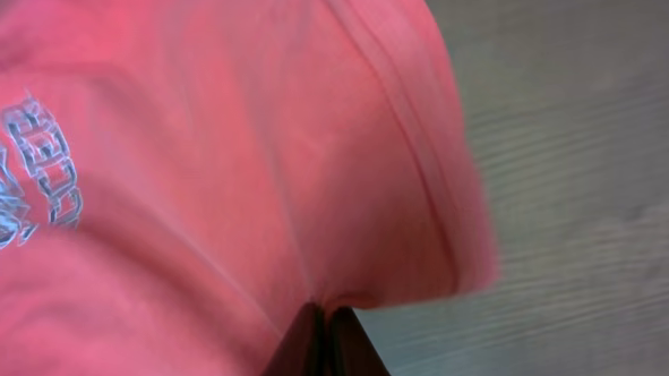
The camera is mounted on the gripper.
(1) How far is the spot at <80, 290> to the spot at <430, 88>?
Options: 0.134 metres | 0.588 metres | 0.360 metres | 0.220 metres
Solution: 0.360 metres
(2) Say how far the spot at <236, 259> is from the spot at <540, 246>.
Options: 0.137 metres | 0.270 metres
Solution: 0.270 metres
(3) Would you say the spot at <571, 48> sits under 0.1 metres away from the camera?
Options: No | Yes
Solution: No
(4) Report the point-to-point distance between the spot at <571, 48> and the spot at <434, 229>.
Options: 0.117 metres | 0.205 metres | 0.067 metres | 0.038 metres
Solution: 0.205 metres
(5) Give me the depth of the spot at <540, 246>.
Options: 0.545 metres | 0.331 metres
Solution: 0.331 metres
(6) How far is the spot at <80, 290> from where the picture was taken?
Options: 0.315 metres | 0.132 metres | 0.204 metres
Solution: 0.315 metres
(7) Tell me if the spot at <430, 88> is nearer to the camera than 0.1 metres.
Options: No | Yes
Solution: No
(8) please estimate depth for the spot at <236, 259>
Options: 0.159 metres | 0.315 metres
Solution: 0.315 metres
